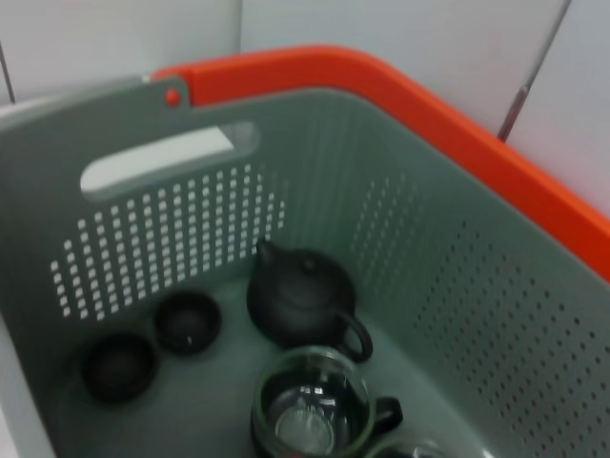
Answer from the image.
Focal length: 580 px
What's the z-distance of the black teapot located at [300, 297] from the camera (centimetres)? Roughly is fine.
41
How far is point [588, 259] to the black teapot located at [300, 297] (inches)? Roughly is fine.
7
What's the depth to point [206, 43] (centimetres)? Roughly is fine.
65
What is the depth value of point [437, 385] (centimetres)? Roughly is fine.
41
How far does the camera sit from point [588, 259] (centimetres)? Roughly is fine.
29
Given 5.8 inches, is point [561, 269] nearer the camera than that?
no
